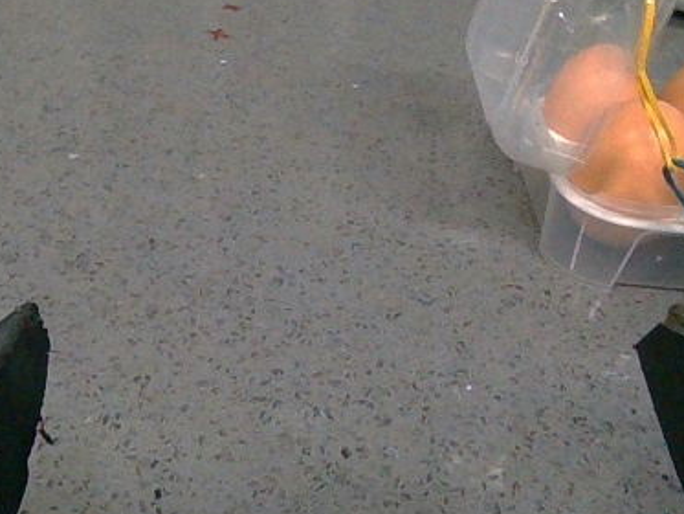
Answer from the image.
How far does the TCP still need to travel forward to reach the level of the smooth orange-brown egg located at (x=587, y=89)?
0.133 metres
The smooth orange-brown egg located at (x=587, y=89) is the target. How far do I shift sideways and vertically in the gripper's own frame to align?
Right by 0.088 metres, then down by 0.021 metres
